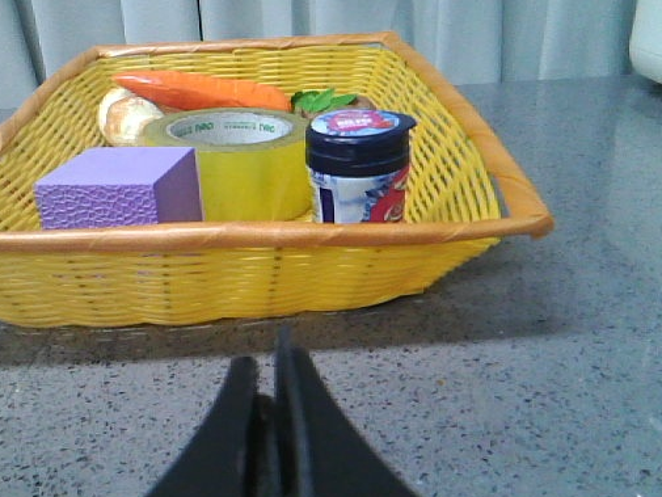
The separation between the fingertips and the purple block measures 194 mm.
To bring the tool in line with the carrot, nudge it left.
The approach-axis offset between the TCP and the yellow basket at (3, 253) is 133 mm.
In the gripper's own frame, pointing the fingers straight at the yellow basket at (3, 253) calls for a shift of 103 mm left and 28 mm down.
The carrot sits 501 mm from the camera.
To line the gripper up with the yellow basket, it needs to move 103 mm left.
